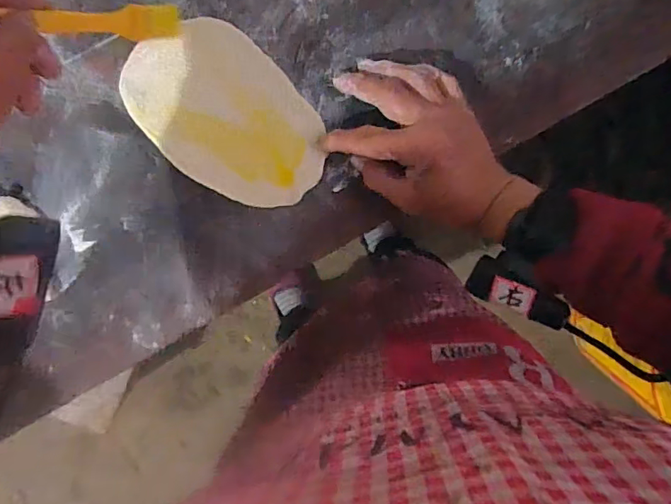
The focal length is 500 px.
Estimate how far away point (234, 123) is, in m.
0.372
